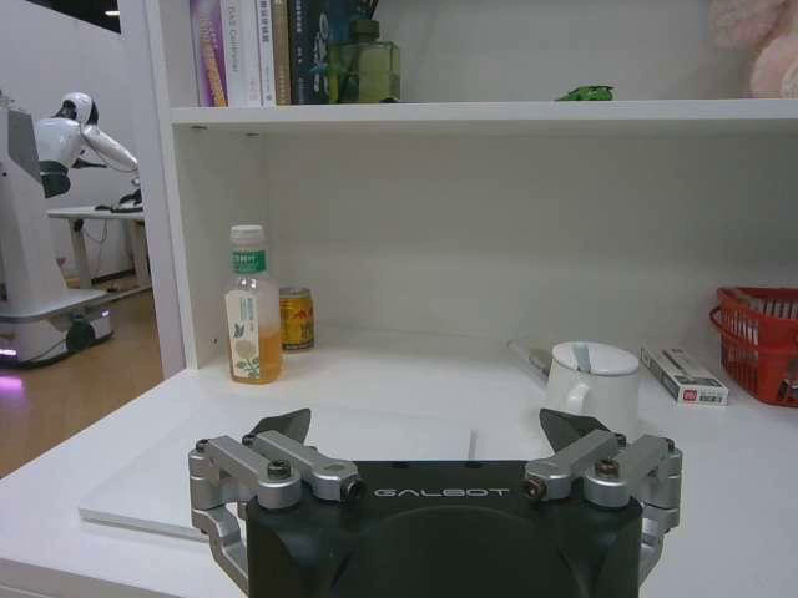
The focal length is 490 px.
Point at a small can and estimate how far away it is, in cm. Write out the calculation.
Position in the image: (296, 319)
Edge pixels: (295, 287), (298, 350)
Apparent span = √((298 - 295)² + (350 - 287)²) = 63 px
Real span ≈ 9.5 cm
Depth = focal length × real span / apparent span = 490 × 9.5 / 63 = 73.9 cm
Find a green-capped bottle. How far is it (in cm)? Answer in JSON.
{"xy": [251, 305], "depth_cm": 61.2}
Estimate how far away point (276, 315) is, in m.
0.647
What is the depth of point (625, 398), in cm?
46.9
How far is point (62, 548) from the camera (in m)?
0.365
